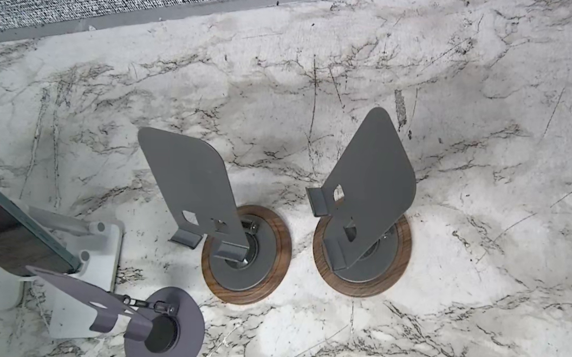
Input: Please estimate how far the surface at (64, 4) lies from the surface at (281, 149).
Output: 0.423 metres
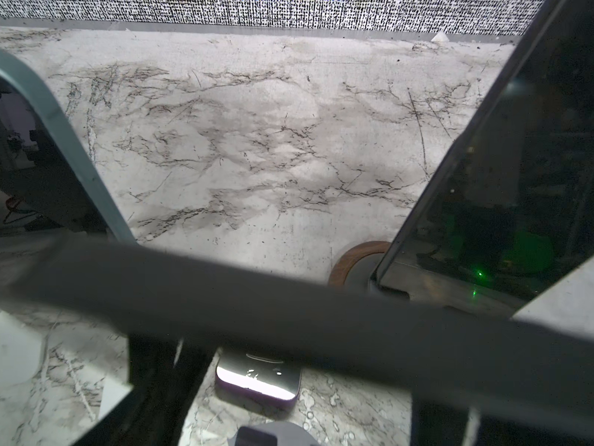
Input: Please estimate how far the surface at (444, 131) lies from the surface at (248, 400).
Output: 0.303 metres
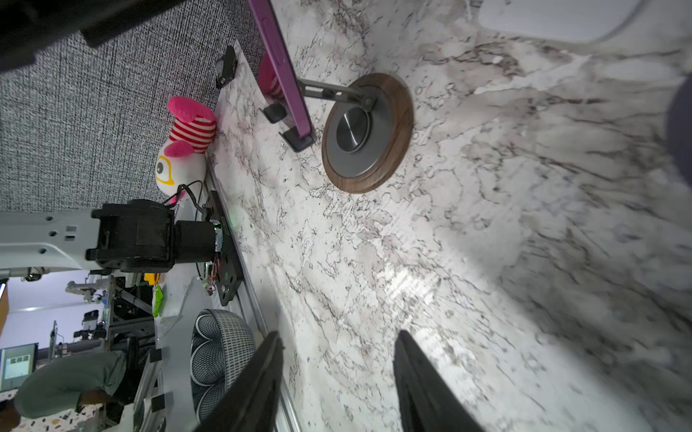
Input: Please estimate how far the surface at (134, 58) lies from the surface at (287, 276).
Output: 0.505 metres
